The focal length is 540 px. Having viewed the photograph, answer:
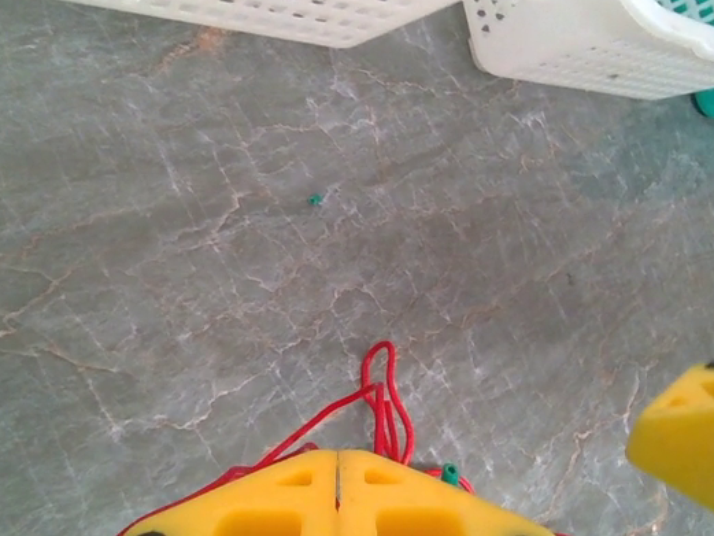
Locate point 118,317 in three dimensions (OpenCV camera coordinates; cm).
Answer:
(-8.4, 1.7, 18.6)

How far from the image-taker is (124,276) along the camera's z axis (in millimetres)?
189

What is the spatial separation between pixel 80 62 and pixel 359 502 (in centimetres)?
19.6

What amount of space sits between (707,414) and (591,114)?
28.3cm

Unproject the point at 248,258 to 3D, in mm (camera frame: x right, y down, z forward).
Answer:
(-44, -4, 218)

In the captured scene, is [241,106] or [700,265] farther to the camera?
[700,265]

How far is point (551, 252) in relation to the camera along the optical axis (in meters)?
0.324

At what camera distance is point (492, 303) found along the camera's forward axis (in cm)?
28.8

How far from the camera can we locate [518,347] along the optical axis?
0.957ft

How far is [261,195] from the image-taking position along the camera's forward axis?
0.227 metres

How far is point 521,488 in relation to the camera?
0.889 ft

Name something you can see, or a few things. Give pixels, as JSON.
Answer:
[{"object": "cables", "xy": [378, 351]}]

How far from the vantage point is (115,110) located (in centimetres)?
20.1

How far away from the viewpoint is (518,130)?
33.2cm

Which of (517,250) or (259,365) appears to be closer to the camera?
(259,365)

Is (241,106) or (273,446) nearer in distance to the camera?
(273,446)

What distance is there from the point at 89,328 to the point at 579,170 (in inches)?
12.09

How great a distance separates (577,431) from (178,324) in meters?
0.228
